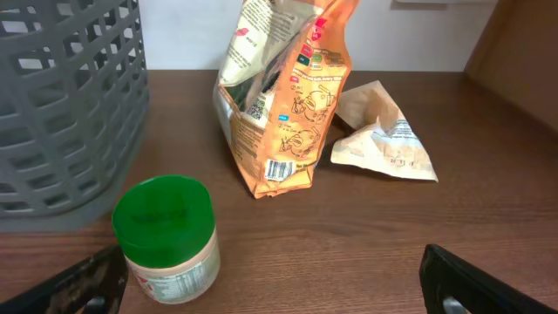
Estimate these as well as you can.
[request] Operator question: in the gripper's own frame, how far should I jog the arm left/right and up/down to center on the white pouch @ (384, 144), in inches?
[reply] right 4.9, down 2.1
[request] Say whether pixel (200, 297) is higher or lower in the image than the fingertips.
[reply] lower
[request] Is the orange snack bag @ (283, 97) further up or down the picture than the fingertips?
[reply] up
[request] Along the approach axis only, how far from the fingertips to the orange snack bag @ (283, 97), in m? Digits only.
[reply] 0.190
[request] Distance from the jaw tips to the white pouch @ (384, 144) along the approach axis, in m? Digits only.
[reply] 0.236
